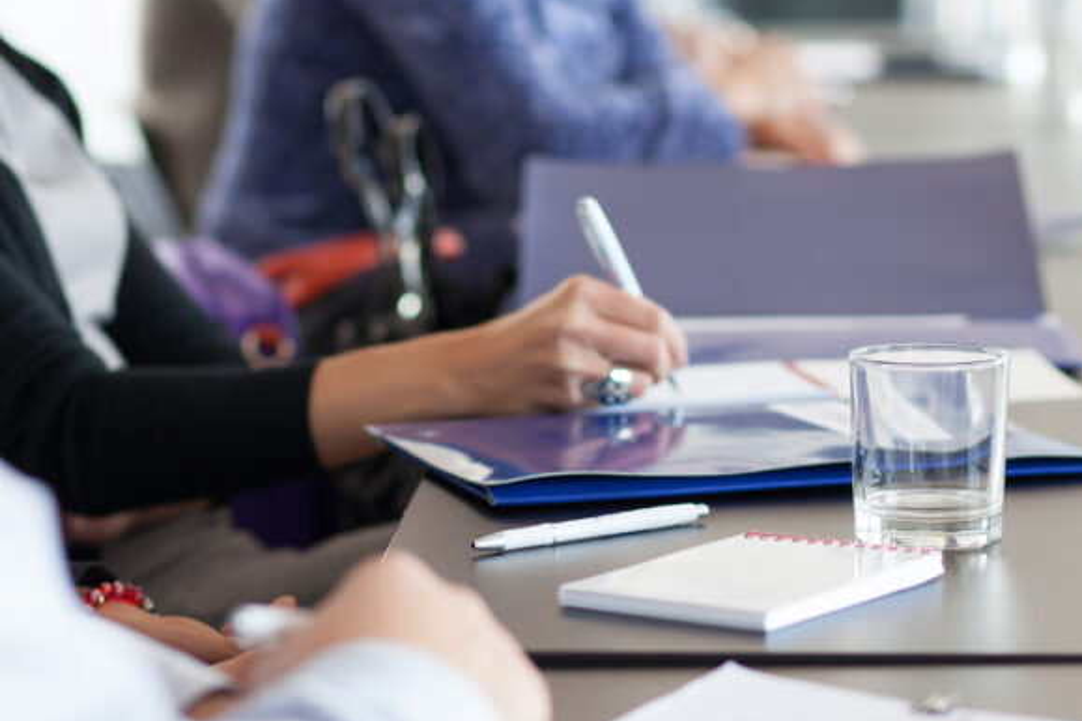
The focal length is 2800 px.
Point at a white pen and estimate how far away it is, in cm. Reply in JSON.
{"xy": [591, 527], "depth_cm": 126.3}
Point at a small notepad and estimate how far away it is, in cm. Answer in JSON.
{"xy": [754, 581], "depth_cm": 117.3}
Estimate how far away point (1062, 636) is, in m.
1.127
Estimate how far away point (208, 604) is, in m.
1.623
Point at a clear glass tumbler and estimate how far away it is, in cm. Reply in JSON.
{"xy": [929, 443], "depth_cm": 124.3}
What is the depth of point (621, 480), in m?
1.331
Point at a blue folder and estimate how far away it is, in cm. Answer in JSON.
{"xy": [668, 452], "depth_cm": 137.8}
